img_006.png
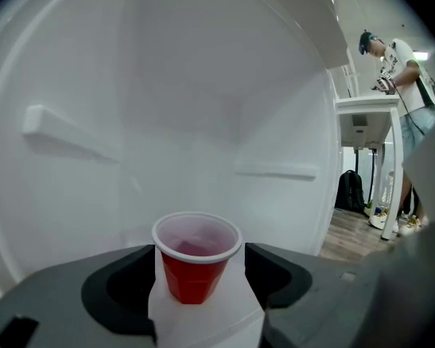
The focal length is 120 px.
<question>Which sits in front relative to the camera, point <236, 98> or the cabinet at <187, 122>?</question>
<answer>the cabinet at <187, 122></answer>
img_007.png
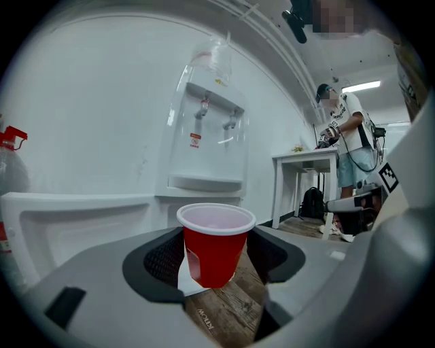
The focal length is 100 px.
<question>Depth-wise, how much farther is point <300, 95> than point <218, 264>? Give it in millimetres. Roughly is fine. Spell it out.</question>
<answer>one thousand nine hundred fifty-five millimetres</answer>
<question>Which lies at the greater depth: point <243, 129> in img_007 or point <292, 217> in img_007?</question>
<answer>point <292, 217> in img_007</answer>
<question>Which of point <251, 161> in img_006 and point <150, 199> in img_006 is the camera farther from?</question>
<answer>point <251, 161> in img_006</answer>
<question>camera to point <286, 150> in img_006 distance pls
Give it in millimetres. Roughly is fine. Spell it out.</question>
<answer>one hundred fifty-two millimetres</answer>
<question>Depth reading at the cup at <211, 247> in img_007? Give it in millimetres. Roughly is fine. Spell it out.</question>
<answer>seventy-six millimetres</answer>
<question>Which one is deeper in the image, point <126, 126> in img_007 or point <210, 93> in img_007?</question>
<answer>point <126, 126> in img_007</answer>
